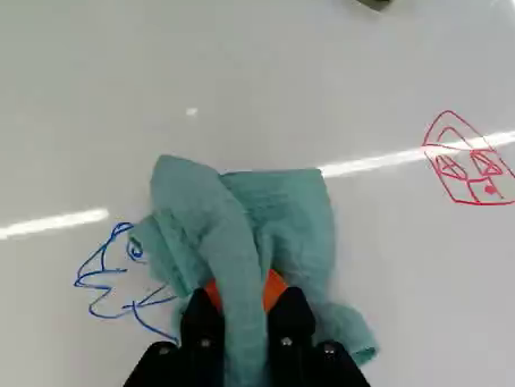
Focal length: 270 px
If we want the red house-like drawing at pixel 474,170 and the blue drawing at pixel 116,280 less likely to touch, which way should the blue drawing at pixel 116,280 be nudged sideways in the picture, right or left?

left

Pulling the blue drawing at pixel 116,280 to centre it in the picture: is the leading edge its left or right side?

right

Which image half, left or right, should the arm drop a lid in so it is on the other side from the red house-like drawing at pixel 474,170?

left

